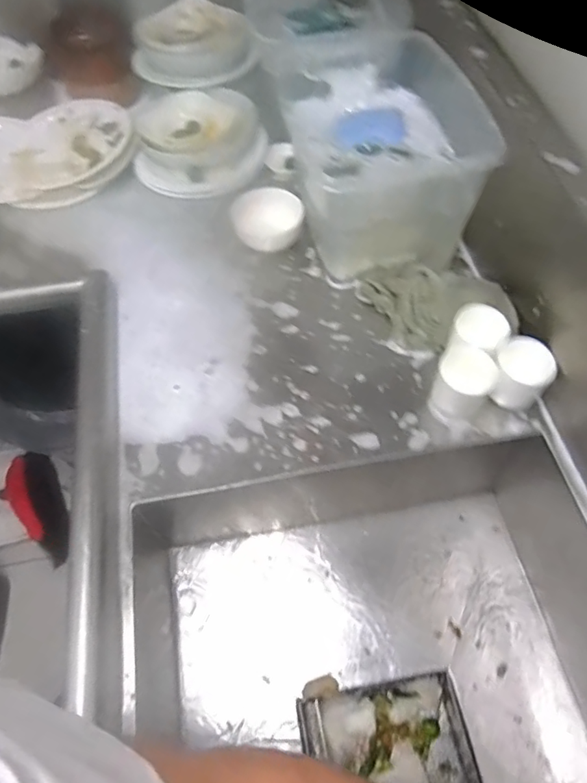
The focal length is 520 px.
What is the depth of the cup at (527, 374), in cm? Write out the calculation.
Edges: (523, 335), (523, 411)
Actual span ≈ 9.3 cm
Span in pixels = 411 - 335 = 76 px
Depth = focal length · actual span / span in pixels = 520 · 9.3 / 76 = 63.6 cm
